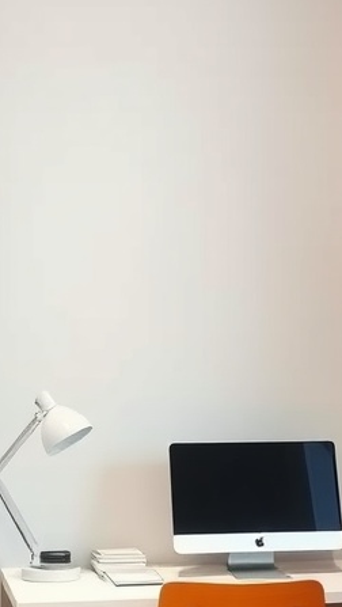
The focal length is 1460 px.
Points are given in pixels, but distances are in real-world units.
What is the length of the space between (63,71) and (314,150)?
0.80 m

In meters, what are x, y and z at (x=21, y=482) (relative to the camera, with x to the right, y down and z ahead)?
(-0.45, 0.53, 4.35)

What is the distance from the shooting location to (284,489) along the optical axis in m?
4.30

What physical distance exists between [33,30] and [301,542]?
1709 mm

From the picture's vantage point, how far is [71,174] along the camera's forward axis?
14.5ft

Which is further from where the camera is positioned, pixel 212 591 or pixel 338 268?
pixel 338 268

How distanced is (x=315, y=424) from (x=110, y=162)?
1.02 metres

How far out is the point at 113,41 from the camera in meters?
4.46

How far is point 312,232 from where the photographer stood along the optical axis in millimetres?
4550

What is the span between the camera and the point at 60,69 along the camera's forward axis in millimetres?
4426

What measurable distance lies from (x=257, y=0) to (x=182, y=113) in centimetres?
42

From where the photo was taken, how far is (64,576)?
13.3 ft

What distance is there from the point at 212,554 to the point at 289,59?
1537mm

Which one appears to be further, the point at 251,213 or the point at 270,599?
the point at 251,213

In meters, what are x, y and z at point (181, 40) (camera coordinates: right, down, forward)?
(0.03, -0.80, 4.50)

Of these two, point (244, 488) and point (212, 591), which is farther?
point (244, 488)

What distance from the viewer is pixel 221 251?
4.50 metres

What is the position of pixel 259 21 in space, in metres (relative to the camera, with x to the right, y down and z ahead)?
(0.27, -0.86, 4.54)

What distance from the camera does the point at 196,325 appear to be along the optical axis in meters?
4.47

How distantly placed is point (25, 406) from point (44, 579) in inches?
21.7

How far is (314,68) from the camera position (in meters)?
4.57
